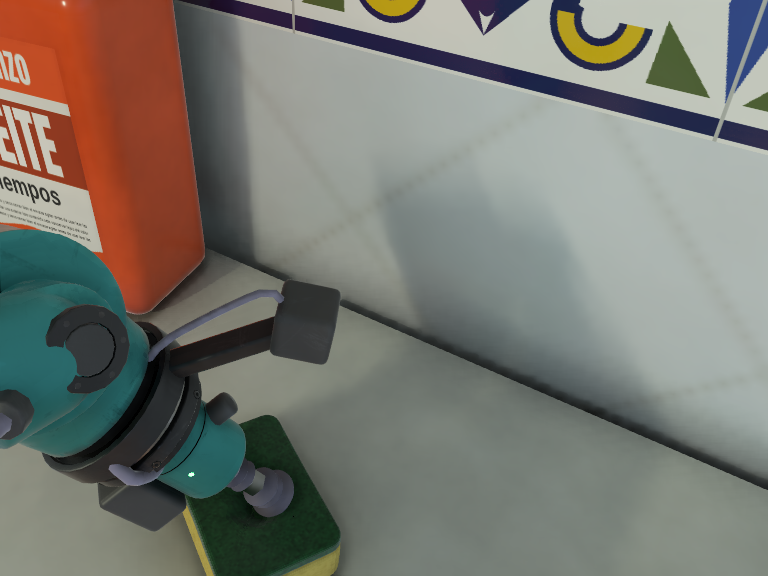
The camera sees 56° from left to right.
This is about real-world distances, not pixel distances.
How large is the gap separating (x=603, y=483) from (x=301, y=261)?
0.913 feet

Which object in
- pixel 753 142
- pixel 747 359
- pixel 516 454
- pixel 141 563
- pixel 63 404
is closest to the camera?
pixel 63 404

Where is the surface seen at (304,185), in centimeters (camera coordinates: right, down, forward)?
(-5.8, -7.5, 53.1)

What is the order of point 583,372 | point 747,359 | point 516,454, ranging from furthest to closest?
point 583,372 > point 516,454 > point 747,359

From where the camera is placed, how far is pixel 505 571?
0.392 meters

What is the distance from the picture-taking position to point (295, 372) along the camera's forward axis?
50.1cm

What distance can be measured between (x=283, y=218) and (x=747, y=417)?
0.347 metres

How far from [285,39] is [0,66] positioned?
0.172 metres

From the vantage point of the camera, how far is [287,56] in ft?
1.564

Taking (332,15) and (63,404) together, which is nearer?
(63,404)

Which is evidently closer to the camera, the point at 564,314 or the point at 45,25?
the point at 45,25

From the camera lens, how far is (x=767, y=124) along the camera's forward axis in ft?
1.141

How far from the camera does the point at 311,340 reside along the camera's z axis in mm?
283

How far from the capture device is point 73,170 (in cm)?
46.3

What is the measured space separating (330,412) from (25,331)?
28.7cm

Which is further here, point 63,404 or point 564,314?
point 564,314

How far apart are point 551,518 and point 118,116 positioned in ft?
1.150

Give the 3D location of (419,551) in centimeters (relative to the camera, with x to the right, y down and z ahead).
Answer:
(1.9, 14.5, 39.9)

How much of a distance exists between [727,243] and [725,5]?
12.3 centimetres

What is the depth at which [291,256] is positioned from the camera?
0.580m

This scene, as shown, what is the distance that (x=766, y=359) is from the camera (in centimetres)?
41.2

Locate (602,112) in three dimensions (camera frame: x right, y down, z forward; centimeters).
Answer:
(11.6, -9.3, 38.7)

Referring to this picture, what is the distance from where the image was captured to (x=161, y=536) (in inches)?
15.70
